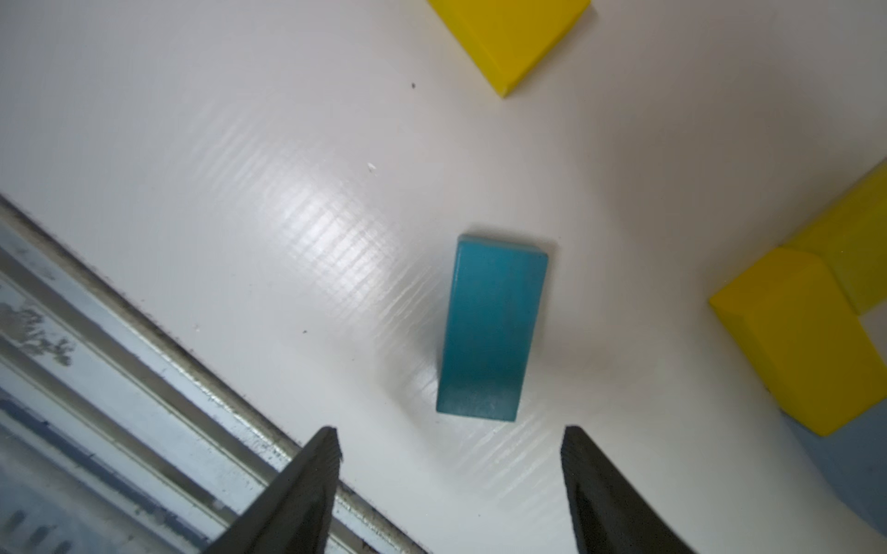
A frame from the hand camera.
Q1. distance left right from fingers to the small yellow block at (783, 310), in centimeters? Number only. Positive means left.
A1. -11.1

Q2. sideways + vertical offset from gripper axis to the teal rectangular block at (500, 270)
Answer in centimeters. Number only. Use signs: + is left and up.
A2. -1.8, 4.2

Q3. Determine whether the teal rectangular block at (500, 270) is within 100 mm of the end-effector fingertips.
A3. yep

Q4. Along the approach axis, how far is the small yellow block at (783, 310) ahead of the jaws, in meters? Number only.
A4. 0.025

